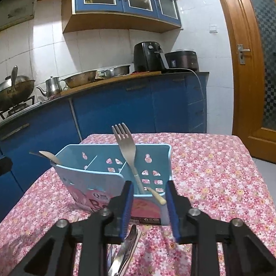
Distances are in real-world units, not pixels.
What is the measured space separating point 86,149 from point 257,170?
1.181 feet

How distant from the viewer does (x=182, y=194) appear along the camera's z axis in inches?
9.46

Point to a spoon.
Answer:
[49, 157]

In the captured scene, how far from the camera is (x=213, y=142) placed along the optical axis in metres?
0.388

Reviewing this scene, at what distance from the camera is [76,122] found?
2.045 feet

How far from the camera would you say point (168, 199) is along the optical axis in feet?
0.315

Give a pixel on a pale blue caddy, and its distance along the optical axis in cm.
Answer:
[100,180], 17.2 cm

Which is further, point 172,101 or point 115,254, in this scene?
point 172,101

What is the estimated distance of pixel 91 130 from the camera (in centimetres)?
67.6

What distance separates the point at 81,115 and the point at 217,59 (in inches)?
49.63

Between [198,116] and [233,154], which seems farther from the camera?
[198,116]

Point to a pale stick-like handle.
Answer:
(157, 196)

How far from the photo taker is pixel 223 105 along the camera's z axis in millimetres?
1221

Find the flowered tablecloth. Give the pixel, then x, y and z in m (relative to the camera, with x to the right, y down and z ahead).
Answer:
(207, 173), at (0.146, 0.073, 0.274)

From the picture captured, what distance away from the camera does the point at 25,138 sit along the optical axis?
0.475m

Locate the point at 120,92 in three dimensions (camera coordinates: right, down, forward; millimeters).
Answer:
(-92, -236, 729)

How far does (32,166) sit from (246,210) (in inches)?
28.74

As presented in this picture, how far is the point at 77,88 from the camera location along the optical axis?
1.875ft

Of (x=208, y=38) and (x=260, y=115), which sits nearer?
(x=260, y=115)

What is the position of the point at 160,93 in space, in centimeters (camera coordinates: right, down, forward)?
(14.0, -28.6, 90.6)

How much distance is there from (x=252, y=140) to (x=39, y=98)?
1.803m
